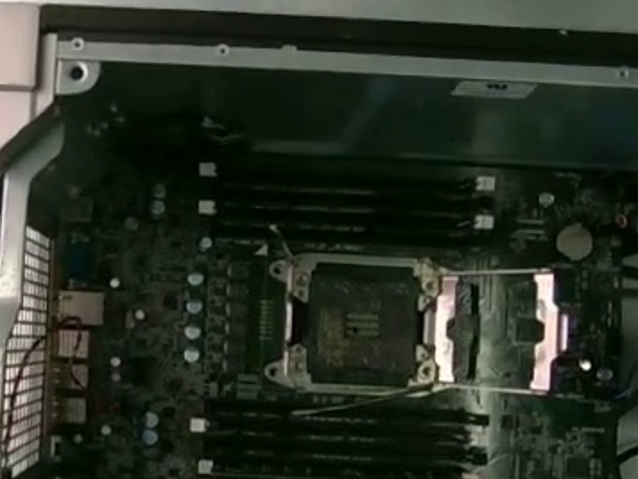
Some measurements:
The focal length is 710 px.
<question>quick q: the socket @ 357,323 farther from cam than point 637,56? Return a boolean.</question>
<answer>True</answer>
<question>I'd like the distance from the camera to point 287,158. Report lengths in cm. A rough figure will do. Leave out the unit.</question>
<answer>40</answer>
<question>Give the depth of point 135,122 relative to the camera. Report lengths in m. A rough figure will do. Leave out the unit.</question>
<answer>0.34</answer>
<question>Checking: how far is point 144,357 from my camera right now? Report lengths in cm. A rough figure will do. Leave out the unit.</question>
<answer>37</answer>
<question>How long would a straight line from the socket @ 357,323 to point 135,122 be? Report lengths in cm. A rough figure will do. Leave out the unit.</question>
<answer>16</answer>
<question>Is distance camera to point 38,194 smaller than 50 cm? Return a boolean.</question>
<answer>True</answer>
